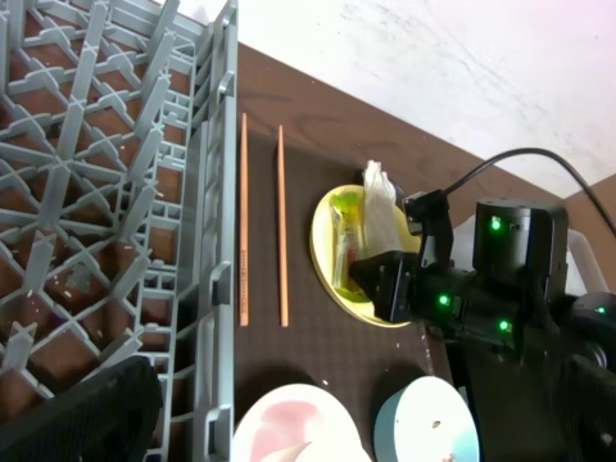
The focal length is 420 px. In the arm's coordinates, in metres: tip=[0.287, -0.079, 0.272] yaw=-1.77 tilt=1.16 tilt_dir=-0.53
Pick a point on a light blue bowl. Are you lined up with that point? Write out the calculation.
Light blue bowl: pixel (422, 429)
Going straight down, the gripper lands at: (97, 461)
Error right in the picture ≈ 0.306 m
Error up in the picture ≈ 0.050 m
Picture right, in the arm's axes = (cos(yaw), sin(yaw)) = (cos(-1.77), sin(-1.77)) = (-0.198, -0.980)
Picture up, in the arm's axes = (-sin(yaw), cos(yaw)) = (0.980, -0.198)
Move = error right * picture right + error up * picture up = 0.306 * (-0.198, -0.980) + 0.050 * (0.980, -0.198) = (-0.012, -0.310) m
Target = tip + move = (0.287, -0.079) + (-0.012, -0.310) = (0.275, -0.389) m
Length of the move = sqrt((-0.012)^2 + (-0.310)^2) = 0.310 m
Lined up (within 0.02 m)? 0.310 >= 0.02, so no
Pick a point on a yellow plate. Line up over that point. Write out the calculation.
Yellow plate: pixel (361, 309)
Going straight down, the gripper lands at: (97, 461)
Error right in the picture ≈ 0.216 m
Error up in the picture ≈ 0.163 m
Picture right, in the arm's axes = (cos(yaw), sin(yaw)) = (cos(-1.77), sin(-1.77)) = (-0.198, -0.980)
Picture up, in the arm's axes = (-sin(yaw), cos(yaw)) = (0.980, -0.198)
Move = error right * picture right + error up * picture up = 0.216 * (-0.198, -0.980) + 0.163 * (0.980, -0.198) = (0.117, -0.244) m
Target = tip + move = (0.287, -0.079) + (0.117, -0.244) = (0.404, -0.323) m
Length of the move = sqrt(0.117^2 + (-0.244)^2) = 0.271 m
Lined up before moving (within 0.02 m)? 0.271 >= 0.02, so no
